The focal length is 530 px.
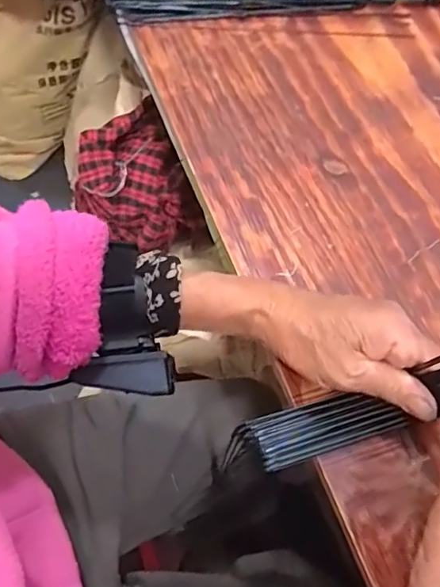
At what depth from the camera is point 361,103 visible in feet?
1.653

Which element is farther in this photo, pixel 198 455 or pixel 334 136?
pixel 198 455

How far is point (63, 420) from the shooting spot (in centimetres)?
57.8

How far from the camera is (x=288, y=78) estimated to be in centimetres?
51.5

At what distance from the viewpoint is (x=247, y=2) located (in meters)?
0.537

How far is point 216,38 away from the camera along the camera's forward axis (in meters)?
0.532

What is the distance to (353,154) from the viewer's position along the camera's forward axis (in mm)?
481

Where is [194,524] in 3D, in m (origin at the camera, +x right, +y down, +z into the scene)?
(-0.052, 0.439, 1.049)

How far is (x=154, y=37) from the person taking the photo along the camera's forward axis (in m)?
0.527

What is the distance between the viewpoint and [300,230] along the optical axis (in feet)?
1.459

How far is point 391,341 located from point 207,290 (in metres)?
0.118

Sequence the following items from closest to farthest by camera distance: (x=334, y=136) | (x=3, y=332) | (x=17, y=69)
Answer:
1. (x=3, y=332)
2. (x=334, y=136)
3. (x=17, y=69)

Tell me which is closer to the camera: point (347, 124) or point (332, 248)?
point (332, 248)

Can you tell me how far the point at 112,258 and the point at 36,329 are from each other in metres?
0.074

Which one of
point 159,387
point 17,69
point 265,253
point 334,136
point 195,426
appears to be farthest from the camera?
point 17,69

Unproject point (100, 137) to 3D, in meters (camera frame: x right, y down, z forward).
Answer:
(-0.150, -0.195, 0.646)

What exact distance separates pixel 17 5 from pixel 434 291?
1073mm

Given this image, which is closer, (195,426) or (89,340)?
(89,340)

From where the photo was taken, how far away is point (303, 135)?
486mm

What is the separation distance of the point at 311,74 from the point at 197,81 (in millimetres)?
112

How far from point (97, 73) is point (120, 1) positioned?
0.586m

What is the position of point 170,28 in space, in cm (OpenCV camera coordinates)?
(-5.2, -27.4, 53.1)

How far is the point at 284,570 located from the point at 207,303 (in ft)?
1.304
